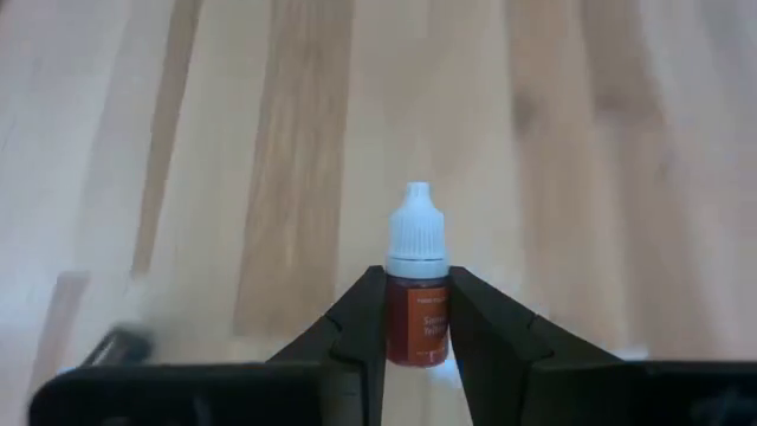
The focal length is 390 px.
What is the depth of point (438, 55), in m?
0.21
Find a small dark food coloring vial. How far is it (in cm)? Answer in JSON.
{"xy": [416, 258], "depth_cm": 9.7}
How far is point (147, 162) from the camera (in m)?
0.20
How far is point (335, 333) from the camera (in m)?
0.07
